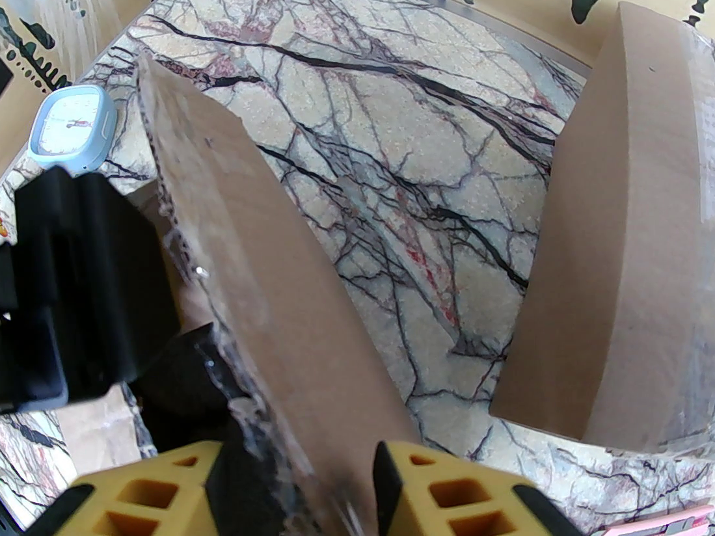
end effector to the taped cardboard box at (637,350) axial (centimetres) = 2.2
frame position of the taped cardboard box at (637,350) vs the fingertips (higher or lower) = higher
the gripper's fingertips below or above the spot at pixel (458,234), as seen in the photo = below
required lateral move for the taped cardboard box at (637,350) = right
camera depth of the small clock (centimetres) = 39.3
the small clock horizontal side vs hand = left
